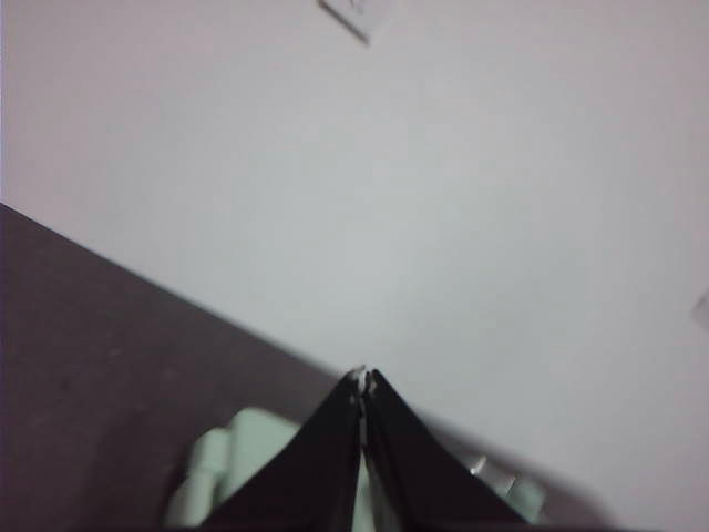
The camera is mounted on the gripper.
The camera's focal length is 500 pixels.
I'd like the distance from the camera to pixel (232,237). In cm, please. Just the number.
74.0
What's the camera's distance to pixel (554,308), in cm? Just the number.
89.8
Which is closest to the camera between pixel (533,466) and pixel (369,20)?
pixel (369,20)
quick check: pixel (650,283) or pixel (228,477) closer to cam?
pixel (228,477)
Give me the direct distance from pixel (650,283) to pixel (228,477). In cm, please. Just the number.
81.6
How much distance separates the camera from pixel (12,216), in cm? Just the number.
65.7
Distance between pixel (12,216) and pixel (554,308) please
In cm, please. Just the number.
84.3
